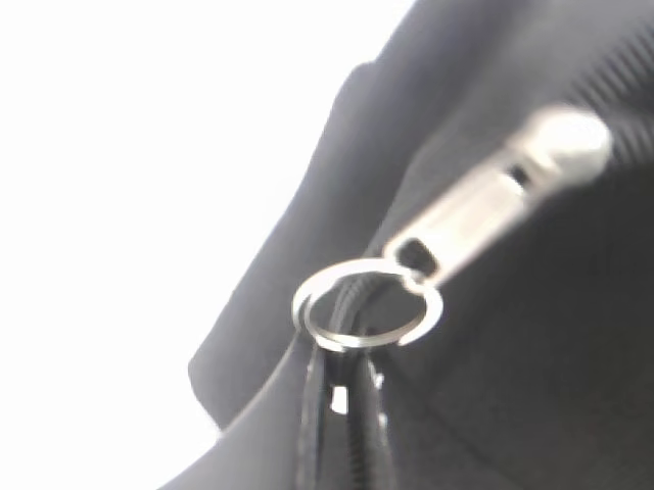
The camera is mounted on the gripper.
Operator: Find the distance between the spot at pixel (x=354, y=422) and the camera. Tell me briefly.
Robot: I'd estimate 0.082 m.
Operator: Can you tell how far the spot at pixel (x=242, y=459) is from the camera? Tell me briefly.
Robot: Depth: 0.068 m.
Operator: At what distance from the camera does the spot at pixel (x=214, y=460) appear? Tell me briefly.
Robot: Somewhere near 0.068 m.
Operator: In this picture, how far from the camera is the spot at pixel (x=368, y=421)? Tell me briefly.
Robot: Somewhere near 0.079 m.
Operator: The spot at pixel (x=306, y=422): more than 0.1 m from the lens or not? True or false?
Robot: false
